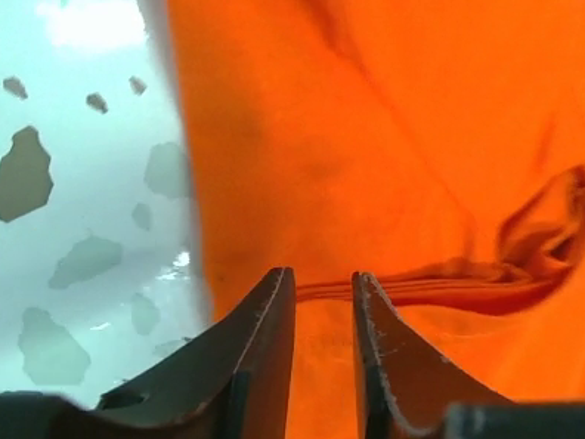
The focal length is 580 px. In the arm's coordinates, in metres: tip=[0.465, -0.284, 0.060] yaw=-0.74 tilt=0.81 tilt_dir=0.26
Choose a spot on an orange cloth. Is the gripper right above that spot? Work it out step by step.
Orange cloth: pixel (401, 2)
Spot straight below the gripper: (272, 247)
Offset right in the picture: about 0.042 m
Offset up in the picture: about 0.075 m
Picture right, in the arm's axes = (cos(yaw), sin(yaw)) = (cos(-0.74), sin(-0.74)) = (0.738, -0.674)
Picture up, in the arm's axes = (-sin(yaw), cos(yaw)) = (0.674, 0.738)
Move = offset right * picture right + offset up * picture up = 0.042 * (0.738, -0.674) + 0.075 * (0.674, 0.738) = (0.082, 0.027) m
Goal = tip + move = (0.465, -0.284) + (0.082, 0.027) = (0.547, -0.257) m
Distance to move = sqrt(0.082^2 + 0.027^2) = 0.086 m
Lined up (within 0.02 m)? 0.086 >= 0.02, so no
